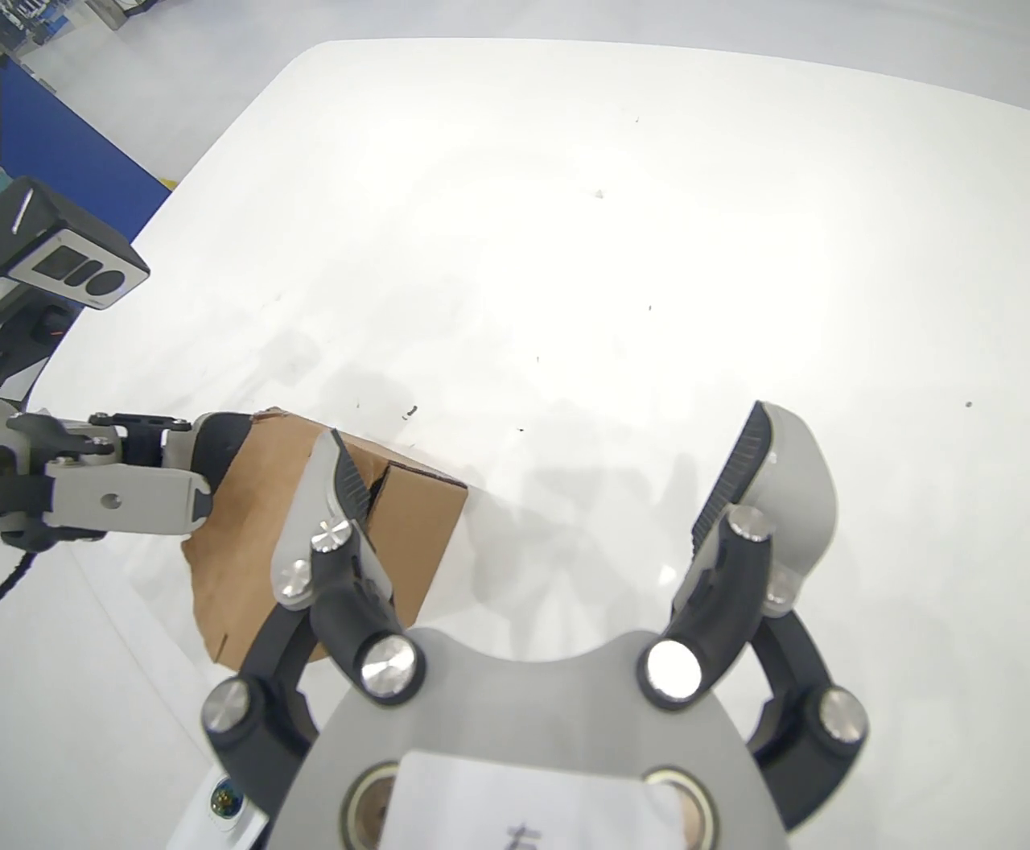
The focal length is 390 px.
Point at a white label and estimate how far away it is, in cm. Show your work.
Location: (445, 801)
Opposite edges: (390, 800), (679, 800)
Size in pixels = 679 − 390 = 289 px
Actual size ≈ 3.4 cm
Distance = focal length × actual size ÷ size in pixels = 390 × 3.4 ÷ 289 = 4.6 cm
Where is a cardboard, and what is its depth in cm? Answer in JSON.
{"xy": [416, 503], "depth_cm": 17.7}
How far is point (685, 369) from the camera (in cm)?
22.3
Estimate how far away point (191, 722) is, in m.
0.214
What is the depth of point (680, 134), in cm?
28.8
